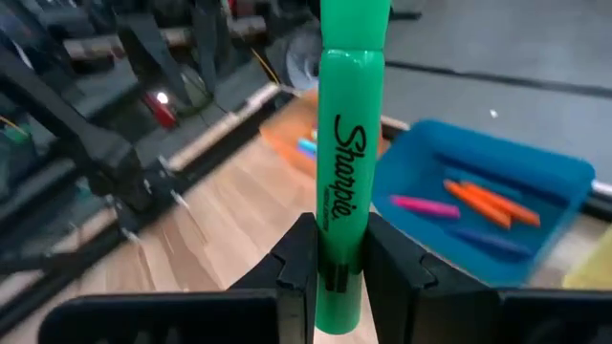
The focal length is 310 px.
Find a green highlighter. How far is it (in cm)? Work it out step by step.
Location: (348, 172)
Edge pixels: (316, 165), (374, 167)
Size in the image = √((374 − 316)² + (167 − 165)²) = 58 px
Actual size ≈ 1.6 cm
Distance from the camera = focal length × actual size ÷ size in the image = 310 × 1.6 ÷ 58 = 8.6 cm
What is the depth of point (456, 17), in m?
2.47
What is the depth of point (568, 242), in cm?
28.6
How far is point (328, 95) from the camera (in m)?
0.08
